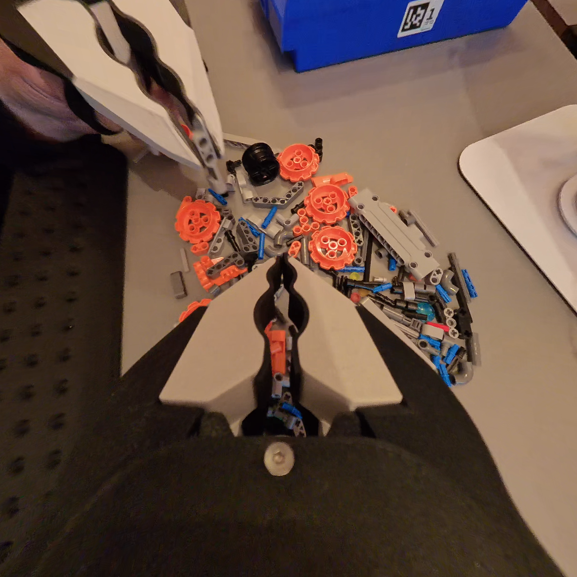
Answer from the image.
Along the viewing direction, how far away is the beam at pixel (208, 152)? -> Approximately 12.6 centimetres
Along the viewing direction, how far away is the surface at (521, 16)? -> Approximately 30.8 centimetres
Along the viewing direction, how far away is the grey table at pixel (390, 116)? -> Approximately 26.7 centimetres
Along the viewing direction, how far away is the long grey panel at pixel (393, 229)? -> Approximately 21.2 centimetres
